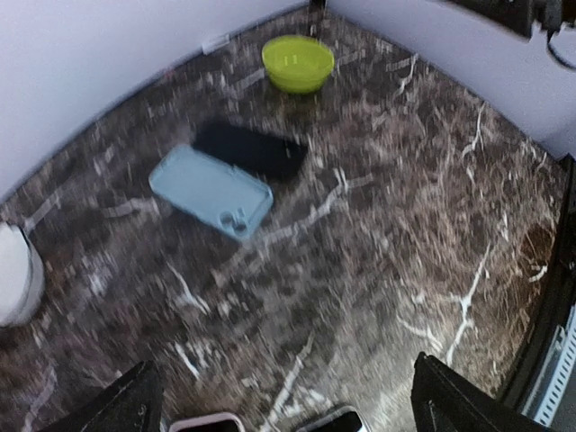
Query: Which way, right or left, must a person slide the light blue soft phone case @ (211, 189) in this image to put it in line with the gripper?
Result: right
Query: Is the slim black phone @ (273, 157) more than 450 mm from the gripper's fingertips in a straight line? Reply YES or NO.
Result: NO
